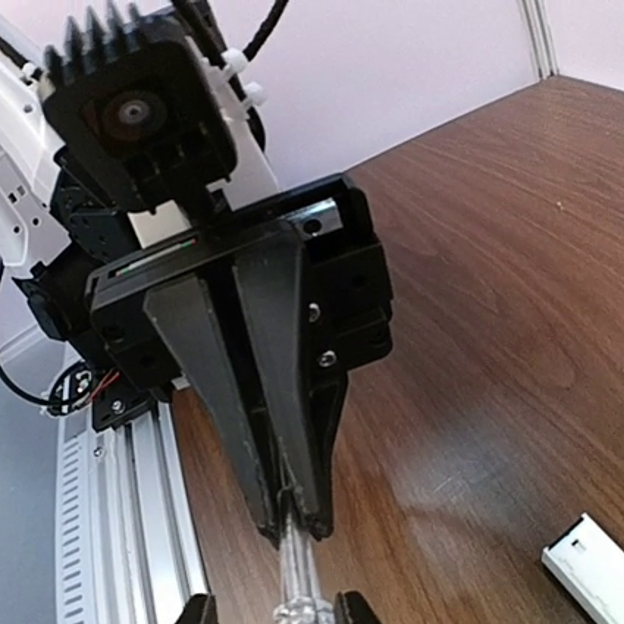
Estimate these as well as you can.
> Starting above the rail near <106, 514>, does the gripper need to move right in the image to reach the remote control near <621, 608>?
yes
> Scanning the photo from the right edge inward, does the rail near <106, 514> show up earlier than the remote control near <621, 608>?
no
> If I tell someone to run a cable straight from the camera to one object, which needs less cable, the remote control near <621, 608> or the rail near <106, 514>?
the remote control
